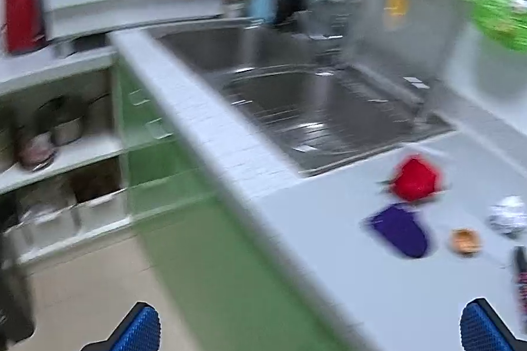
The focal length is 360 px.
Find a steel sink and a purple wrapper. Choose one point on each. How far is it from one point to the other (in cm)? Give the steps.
Steel sink: at (307, 99), depth ≈ 82.1 cm
Purple wrapper: at (400, 229), depth ≈ 41.5 cm
Gap in the image plane ≈ 29.6 cm
Depth gap = 82.1 - 41.5 = 40.6 cm
Straight-line distance = √(gap in the image plane² + depth gap²) = √(29.6² + 40.6²) = 50.2 cm
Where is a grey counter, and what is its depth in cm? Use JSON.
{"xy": [366, 293], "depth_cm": 34.6}
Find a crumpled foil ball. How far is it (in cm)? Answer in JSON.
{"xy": [508, 215], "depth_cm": 43.4}
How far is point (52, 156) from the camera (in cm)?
98.0
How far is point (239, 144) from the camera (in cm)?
50.0
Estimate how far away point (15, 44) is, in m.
0.752
